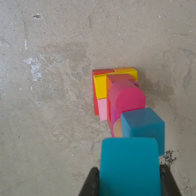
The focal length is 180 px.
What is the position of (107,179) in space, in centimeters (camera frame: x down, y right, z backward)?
(3.5, 0.5, -8.6)

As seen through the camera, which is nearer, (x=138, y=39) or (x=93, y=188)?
(x=93, y=188)

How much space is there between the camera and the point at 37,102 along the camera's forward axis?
25.8 centimetres

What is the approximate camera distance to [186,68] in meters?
0.266

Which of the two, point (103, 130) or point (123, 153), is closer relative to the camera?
point (123, 153)

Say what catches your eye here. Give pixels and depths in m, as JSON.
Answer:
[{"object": "tower", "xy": [120, 97], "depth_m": 0.155}]

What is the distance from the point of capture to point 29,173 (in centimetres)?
29.1

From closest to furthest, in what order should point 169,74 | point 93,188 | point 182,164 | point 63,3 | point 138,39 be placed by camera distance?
point 93,188
point 63,3
point 138,39
point 169,74
point 182,164

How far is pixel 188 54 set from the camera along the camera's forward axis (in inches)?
10.20

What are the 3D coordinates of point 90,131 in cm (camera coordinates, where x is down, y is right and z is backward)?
(4.7, -0.9, -28.2)

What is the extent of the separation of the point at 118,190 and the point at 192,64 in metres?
0.250

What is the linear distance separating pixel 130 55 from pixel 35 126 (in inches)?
6.48

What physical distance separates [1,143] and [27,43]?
13.4 centimetres

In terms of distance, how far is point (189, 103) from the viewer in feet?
0.943

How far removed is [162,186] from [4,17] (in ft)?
0.772

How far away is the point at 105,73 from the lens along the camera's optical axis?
0.237 m

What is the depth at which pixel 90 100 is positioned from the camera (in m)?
0.265

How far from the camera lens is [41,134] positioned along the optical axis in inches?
10.78
